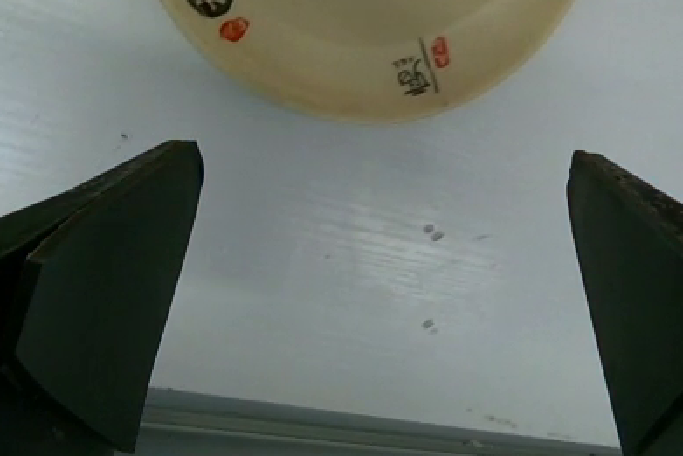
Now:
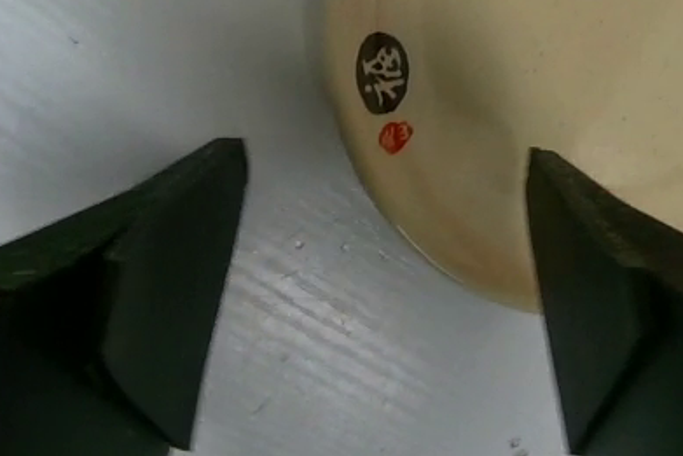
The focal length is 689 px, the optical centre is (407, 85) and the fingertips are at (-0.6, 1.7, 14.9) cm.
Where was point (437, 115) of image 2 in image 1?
[264, 5]
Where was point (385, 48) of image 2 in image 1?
out of view
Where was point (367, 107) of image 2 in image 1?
[203, 15]
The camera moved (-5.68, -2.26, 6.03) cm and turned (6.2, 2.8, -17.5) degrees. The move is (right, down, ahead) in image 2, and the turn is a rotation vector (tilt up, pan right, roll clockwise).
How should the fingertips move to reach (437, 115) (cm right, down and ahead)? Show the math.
Same point in image 1: (264, 5)
Lens distortion: small
With the camera's turn undone = (264, 5) rotated by (-6.2, -2.8, 17.5) degrees = (250, 34)
Disparity in x = 250 - 437 = -187 px
Pixels from centre = 250 - 407 = -157 px
Depth = (focal length × move right - pixels from centre × move ahead) / disparity = (689 × (-5.68) - (-157) × 6.03) / (-187) = (-3913.52 - (-946.71)) / (-187) = -2966.81 / (-187) = 15.9 cm
Right of the camera = (x - centre x) × depth / focal length = (437 - 407) × 15.9 / 689 = 0.7 cm
Down from the camera = (y - centre y) × depth / focal length = (115 - 85) × 15.9 / 689 = 0.7 cm
From the fingertips = (right, down, depth) - fingertips = (0.7, 0.7, 15.9) - (-0.6, 1.7, 14.9) = (1.3, -1.0, 1.0) cm
Between the fingers? maybe
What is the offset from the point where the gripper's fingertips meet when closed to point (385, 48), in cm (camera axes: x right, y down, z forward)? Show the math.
Same point in image 1: out of view, so can't triangulate
Depth by eye ≈ 14.6 cm
Right of the camera = (x - centre x) × depth / focal length = (385 - 407) × 14.6 / 689 = -0.5 cm
Down from the camera = (y - centre y) × depth / focal length = (48 - 85) × 14.6 / 689 = -0.8 cm
From the fingertips = (right, down, depth) - fingertips = (-0.5, -0.8, 14.6) - (-0.6, 1.7, 14.9) = (0.1, -2.5, -0.3) cm
Between the fingers? no
